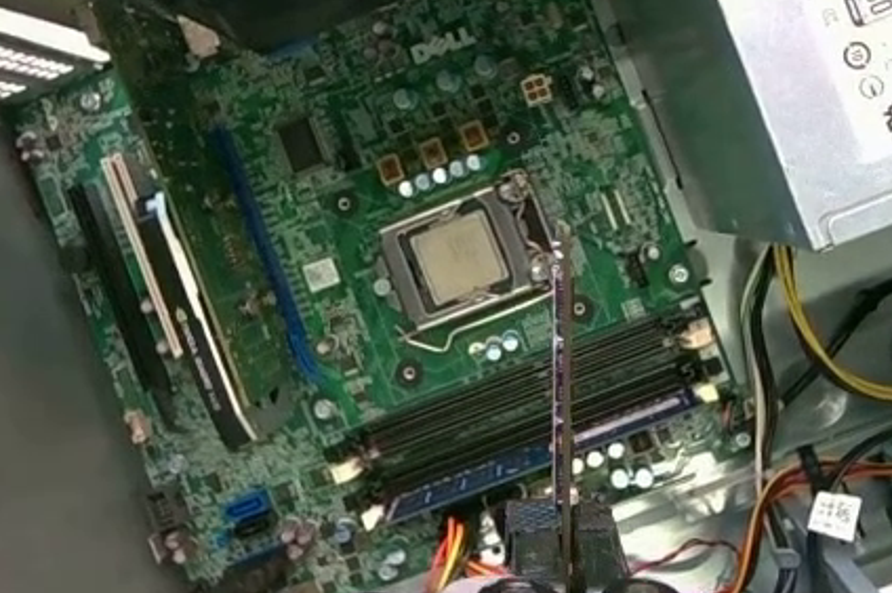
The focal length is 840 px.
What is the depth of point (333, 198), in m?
0.34
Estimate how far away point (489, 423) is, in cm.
34.1
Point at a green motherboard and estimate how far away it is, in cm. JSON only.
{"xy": [327, 219], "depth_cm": 34.5}
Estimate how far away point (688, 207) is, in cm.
34.5
